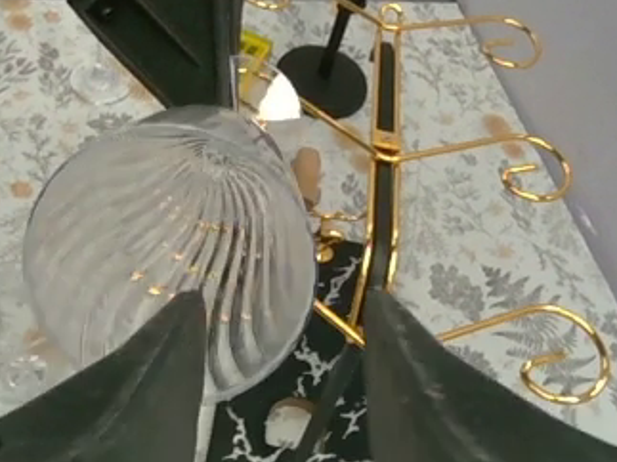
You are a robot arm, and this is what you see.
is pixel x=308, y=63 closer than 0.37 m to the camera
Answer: No.
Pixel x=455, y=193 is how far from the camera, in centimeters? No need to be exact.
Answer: 86 cm.
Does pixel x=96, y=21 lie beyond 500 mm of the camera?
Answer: No.
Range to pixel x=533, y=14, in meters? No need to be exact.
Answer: 0.93 m.
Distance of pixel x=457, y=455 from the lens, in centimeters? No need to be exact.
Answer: 7 cm.
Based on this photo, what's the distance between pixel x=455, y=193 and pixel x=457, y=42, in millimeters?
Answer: 273 mm.
